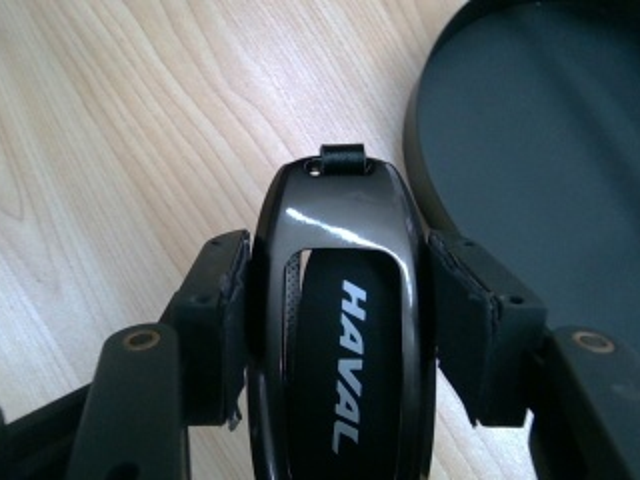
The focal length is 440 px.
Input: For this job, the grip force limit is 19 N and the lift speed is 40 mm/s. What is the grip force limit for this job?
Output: The grip force limit is 19 N.
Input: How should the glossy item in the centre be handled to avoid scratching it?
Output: Grip its sides gently.
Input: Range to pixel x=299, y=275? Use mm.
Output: 80
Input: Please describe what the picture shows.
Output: A glossy black key fob marked HAVAL is positioned between two dark gripper jaws above a light wood-grain surface, with part of a dark, round-edged, rimmed object at the upper right.
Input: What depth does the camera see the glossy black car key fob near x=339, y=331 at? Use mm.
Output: 81
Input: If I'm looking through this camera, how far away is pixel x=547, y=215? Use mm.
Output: 211
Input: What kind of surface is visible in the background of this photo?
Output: The background is a light-coloured surface with a wood-grain pattern.
